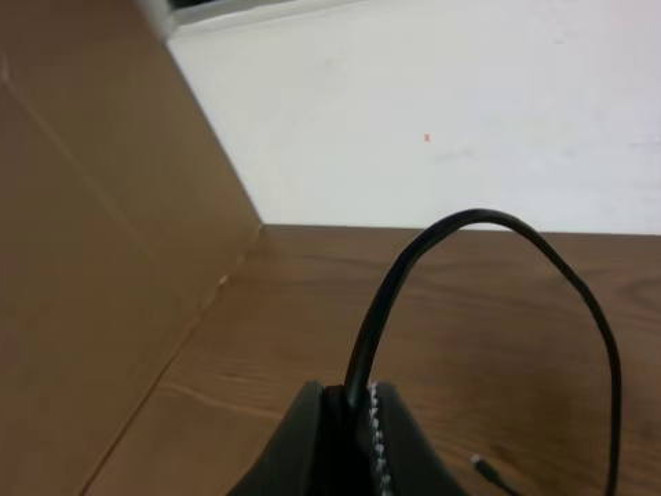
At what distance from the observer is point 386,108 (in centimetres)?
60.0

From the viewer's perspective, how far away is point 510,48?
0.49 m

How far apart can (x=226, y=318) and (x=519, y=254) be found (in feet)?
1.50

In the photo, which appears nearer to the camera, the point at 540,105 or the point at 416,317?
the point at 540,105

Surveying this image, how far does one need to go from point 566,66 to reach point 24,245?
62.5 centimetres

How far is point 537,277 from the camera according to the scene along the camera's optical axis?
0.59 metres

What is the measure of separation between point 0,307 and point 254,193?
1.425 feet

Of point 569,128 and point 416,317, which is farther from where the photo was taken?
point 416,317

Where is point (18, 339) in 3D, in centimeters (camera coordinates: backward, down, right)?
(-49.7, 10.0, -33.8)

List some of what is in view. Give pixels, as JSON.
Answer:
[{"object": "thin black cable", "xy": [492, 217]}]

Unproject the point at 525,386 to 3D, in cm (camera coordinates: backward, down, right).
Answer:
(-49.3, 15.6, 22.0)

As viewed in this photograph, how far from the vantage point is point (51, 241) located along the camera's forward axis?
0.52 metres

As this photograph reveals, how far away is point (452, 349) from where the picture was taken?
0.56 m

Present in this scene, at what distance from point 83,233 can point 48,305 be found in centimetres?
9.2

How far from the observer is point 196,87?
0.70m

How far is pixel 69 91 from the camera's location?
0.53 m

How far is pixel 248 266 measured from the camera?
2.626ft

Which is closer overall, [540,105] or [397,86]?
[540,105]
